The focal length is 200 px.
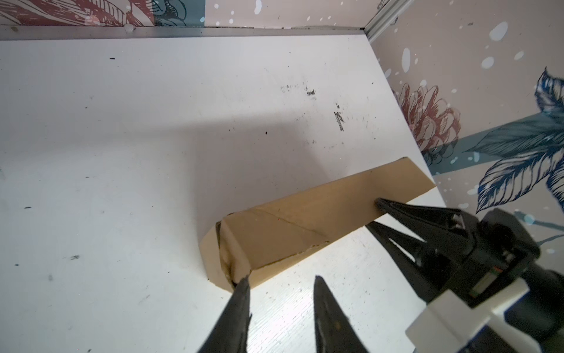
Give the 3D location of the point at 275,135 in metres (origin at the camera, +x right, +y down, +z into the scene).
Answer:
(-0.010, -0.066, 0.384)

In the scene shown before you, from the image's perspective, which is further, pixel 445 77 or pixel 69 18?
pixel 445 77

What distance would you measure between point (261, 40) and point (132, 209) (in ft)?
1.257

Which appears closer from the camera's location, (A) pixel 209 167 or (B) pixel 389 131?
(A) pixel 209 167

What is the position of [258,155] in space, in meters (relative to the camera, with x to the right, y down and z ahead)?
(-0.039, -0.028, 0.358)

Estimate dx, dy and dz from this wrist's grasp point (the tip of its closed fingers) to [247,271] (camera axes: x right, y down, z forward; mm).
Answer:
(-23, 15, 48)

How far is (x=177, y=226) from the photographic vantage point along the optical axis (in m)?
0.274

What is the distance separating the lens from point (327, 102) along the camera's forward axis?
1.562 ft

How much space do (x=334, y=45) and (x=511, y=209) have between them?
25.70 inches

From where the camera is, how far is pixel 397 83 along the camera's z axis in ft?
2.220

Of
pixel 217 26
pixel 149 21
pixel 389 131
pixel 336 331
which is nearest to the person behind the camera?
pixel 336 331

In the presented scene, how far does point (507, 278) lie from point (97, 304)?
382mm

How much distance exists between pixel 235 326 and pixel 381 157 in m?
0.542

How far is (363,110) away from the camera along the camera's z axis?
536 mm

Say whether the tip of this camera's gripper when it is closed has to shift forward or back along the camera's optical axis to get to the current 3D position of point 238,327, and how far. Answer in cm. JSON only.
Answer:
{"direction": "back", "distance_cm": 2.6}

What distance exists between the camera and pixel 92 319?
216 mm

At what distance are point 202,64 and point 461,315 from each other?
0.422 m

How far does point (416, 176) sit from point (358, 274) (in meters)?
0.230

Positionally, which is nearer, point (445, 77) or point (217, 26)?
point (217, 26)

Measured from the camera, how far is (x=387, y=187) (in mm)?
234

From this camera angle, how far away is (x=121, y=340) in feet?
0.727

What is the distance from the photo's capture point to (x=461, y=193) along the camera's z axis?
63.3 cm

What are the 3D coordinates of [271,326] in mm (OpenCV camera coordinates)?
(-14, 216, 297)

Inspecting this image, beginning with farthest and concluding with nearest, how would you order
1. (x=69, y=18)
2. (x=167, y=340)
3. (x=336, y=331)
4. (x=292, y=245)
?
(x=69, y=18)
(x=167, y=340)
(x=292, y=245)
(x=336, y=331)

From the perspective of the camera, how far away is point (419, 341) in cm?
11.8

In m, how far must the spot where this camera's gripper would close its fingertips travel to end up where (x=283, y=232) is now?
0.069

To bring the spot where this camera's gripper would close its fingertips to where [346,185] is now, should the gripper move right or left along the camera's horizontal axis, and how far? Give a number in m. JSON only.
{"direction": "right", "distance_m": 0.072}
